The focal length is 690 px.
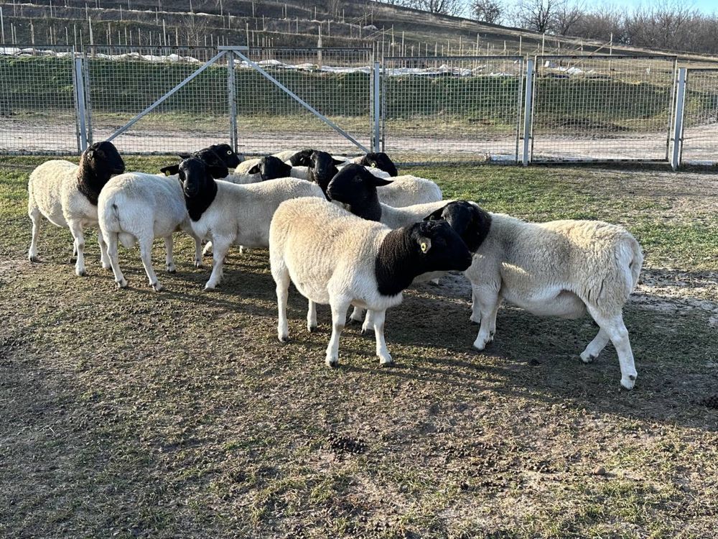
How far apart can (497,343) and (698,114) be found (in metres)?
22.6

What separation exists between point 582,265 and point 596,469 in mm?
1802

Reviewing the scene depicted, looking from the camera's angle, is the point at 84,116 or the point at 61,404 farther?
the point at 84,116

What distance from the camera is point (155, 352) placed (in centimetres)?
635

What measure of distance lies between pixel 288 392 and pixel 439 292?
10.0 ft

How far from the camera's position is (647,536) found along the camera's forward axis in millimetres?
3846

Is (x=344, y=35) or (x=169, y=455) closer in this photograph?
(x=169, y=455)

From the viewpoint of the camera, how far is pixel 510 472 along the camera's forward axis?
14.7ft

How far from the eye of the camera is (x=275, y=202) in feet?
26.1

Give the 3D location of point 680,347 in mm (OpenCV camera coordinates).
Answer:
(2993, 726, 6434)

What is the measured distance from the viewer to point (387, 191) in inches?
346

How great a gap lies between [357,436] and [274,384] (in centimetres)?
109

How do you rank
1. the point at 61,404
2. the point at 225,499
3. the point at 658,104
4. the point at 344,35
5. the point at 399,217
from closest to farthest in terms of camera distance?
the point at 225,499
the point at 61,404
the point at 399,217
the point at 658,104
the point at 344,35

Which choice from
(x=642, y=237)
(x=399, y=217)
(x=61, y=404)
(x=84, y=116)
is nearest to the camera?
(x=61, y=404)

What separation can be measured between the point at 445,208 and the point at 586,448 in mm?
2450

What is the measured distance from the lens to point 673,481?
172 inches

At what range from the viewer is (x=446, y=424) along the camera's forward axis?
512 centimetres

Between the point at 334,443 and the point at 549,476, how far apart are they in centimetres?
145

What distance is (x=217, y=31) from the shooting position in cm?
5156

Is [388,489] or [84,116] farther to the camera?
[84,116]

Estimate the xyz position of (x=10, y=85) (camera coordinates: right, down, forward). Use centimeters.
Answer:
(-1391, -732, 2756)

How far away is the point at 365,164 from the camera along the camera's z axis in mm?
10352

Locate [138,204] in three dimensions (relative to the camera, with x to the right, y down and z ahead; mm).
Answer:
(-2479, -729, 7754)
